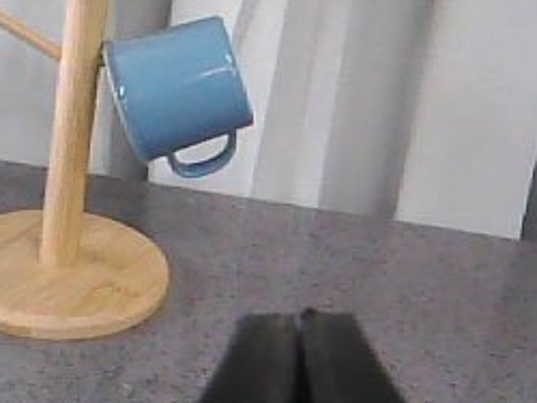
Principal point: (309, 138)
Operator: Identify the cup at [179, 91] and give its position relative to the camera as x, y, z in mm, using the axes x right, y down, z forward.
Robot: -68, -25, 554
